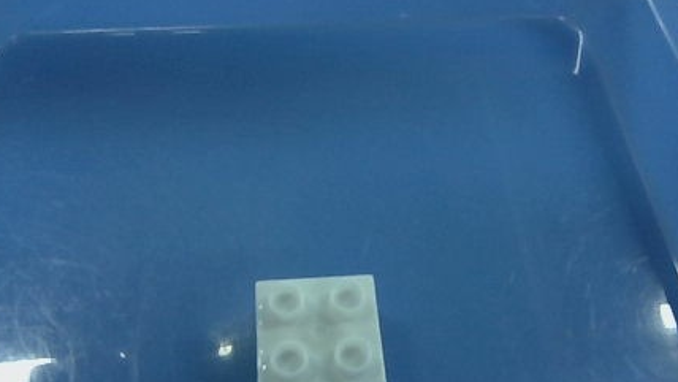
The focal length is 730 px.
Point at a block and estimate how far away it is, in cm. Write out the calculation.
Pixel: (319, 328)
Edges: (258, 351), (379, 337)
Span in pixels = sqrt((379 - 258)^2 + (351 - 337)^2) = 122 px
Actual span: about 3.1 cm
Depth = focal length * actual span / span in pixels = 730 * 3.1 / 122 = 18.5 cm
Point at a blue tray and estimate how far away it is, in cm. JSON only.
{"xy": [118, 124], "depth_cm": 24.4}
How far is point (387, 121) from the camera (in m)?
0.253
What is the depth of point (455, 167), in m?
0.245
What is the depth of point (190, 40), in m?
0.267
